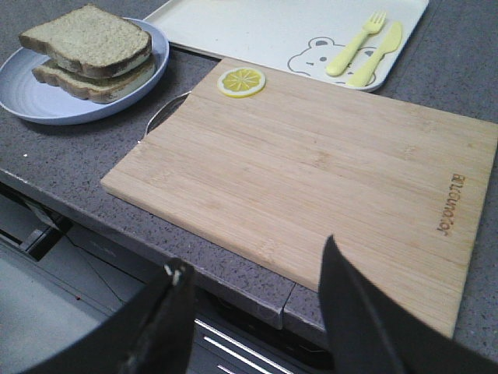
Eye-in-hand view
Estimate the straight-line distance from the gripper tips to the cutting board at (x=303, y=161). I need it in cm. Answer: It's 27.1 cm.
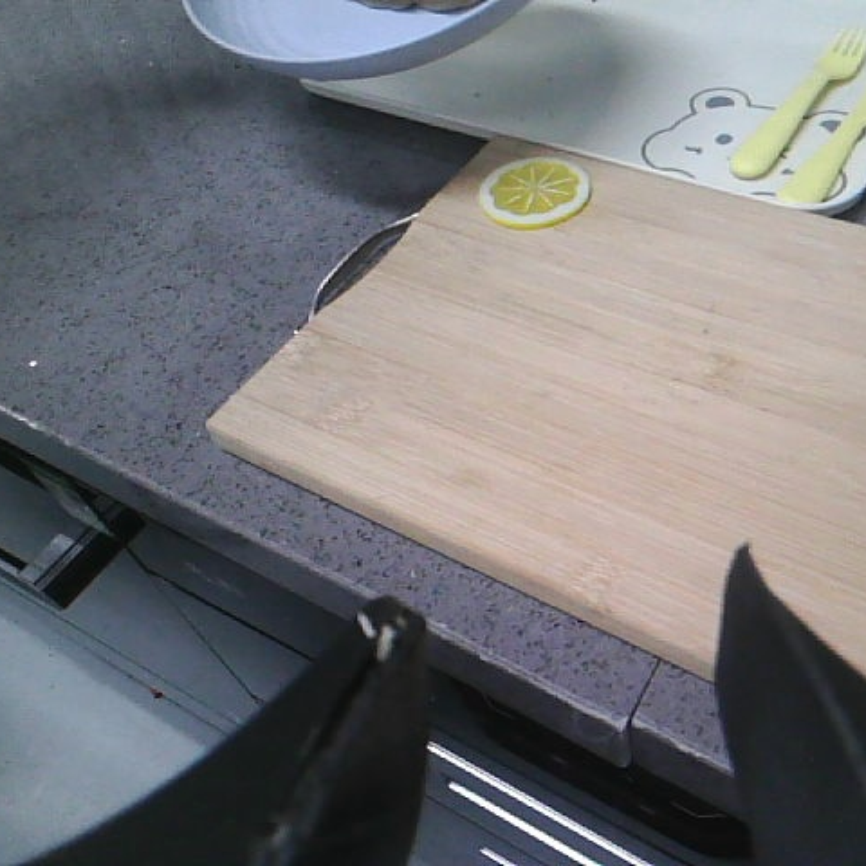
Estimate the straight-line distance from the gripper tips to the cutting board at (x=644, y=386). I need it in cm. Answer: It's 26.5 cm.
